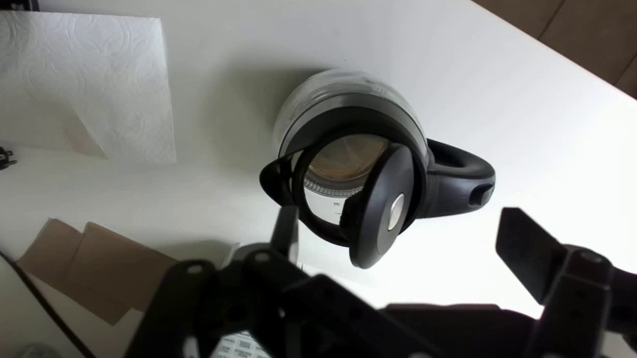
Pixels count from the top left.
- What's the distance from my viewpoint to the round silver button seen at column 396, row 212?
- 27.4cm
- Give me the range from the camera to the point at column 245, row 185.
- 52.2cm
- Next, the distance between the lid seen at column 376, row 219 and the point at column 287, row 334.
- 16.5cm
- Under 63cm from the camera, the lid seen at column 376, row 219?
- Yes
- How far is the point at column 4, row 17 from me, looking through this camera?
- 41.0cm
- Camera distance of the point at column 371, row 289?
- 58.3cm
